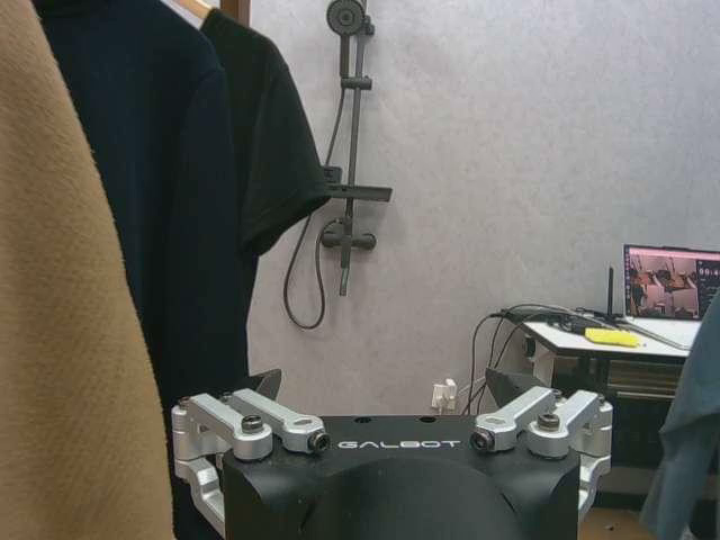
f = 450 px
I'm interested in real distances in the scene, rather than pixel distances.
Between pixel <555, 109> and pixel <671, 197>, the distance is 20.2in.
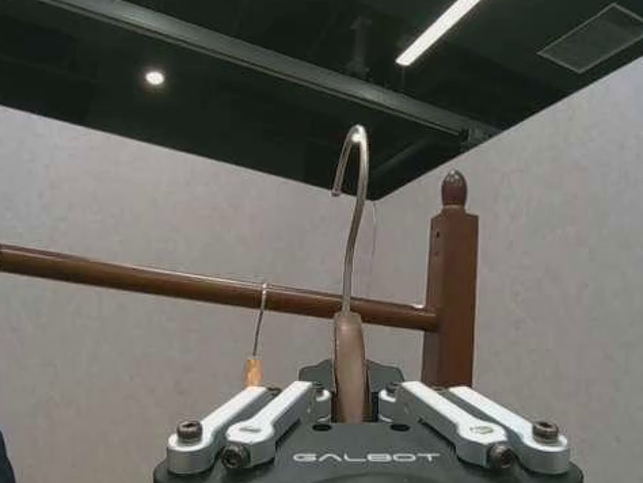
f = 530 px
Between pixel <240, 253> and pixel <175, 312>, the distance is 14.7in.
